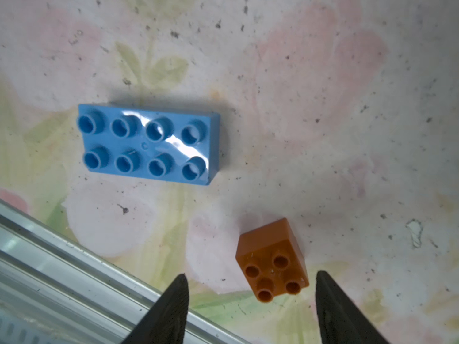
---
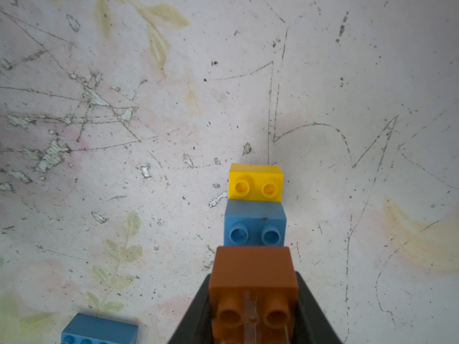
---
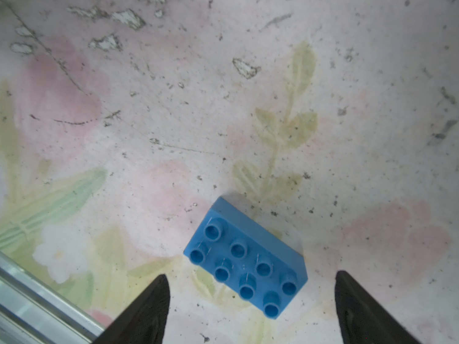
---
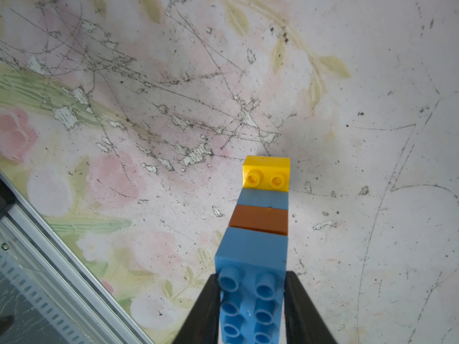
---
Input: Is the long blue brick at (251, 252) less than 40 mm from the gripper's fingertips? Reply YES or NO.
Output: YES.
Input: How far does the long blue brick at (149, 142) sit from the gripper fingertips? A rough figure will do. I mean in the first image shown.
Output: 79 mm.
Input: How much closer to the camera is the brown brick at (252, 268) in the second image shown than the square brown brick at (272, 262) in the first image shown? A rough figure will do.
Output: 27 mm.
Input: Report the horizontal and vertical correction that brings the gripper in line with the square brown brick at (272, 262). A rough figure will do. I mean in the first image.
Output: Right: 11 mm, up: 0 mm.
